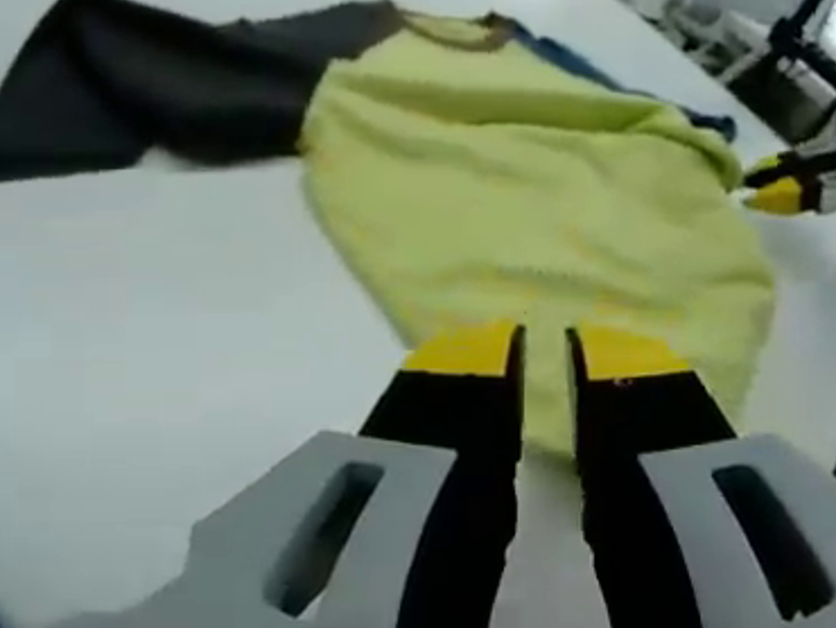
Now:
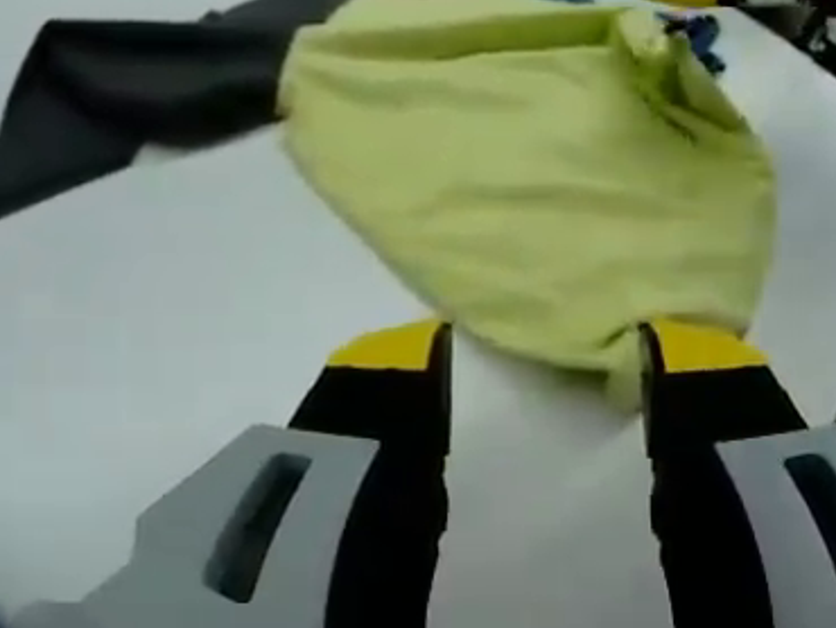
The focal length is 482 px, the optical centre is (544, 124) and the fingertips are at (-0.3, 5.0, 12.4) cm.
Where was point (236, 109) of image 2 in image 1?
[255, 133]
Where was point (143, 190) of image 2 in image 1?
[148, 195]
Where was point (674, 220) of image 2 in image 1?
[677, 326]
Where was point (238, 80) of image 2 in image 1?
[262, 101]
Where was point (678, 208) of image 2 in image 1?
[683, 315]
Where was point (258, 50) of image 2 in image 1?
[288, 75]
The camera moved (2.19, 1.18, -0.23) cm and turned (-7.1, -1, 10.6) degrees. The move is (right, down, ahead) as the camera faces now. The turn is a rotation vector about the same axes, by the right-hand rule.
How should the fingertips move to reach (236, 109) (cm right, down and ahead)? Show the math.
Same point in image 1: (255, 133)
Lens distortion: too large to triangulate
Estimated depth ≈ 20.8 cm
Right of the camera ≈ -15.7 cm
Down from the camera ≈ -0.8 cm
Offset = (right, down, depth) - fingertips = (-15.7, -0.8, 20.8) - (-0.3, 5.0, 12.4) = (-15.4, -5.8, 8.4) cm
Between the fingers? no
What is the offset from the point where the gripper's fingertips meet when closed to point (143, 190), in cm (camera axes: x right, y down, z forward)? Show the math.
Same point in image 1: (148, 195)
Lens distortion: too large to triangulate
Estimated depth ≈ 16.1 cm
Right of the camera ≈ -18.3 cm
Down from the camera ≈ 3.0 cm
Offset = (right, down, depth) - fingertips = (-18.3, 3.0, 16.1) - (-0.3, 5.0, 12.4) = (-18.0, -2.0, 3.7) cm
Between the fingers? no
